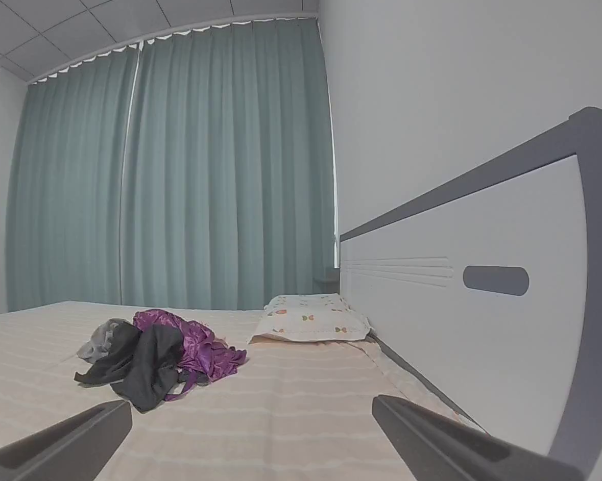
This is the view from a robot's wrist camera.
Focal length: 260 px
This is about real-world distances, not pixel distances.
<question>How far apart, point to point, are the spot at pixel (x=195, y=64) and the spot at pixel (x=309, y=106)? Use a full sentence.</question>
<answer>The actual distance between the spot at pixel (x=195, y=64) and the spot at pixel (x=309, y=106) is close to 1.08 metres.</answer>
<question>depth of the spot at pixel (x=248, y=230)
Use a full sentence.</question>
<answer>The spot at pixel (x=248, y=230) appears at a camera distance of 1.91 metres.</answer>
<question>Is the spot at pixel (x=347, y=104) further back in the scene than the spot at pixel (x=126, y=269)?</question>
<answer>No</answer>
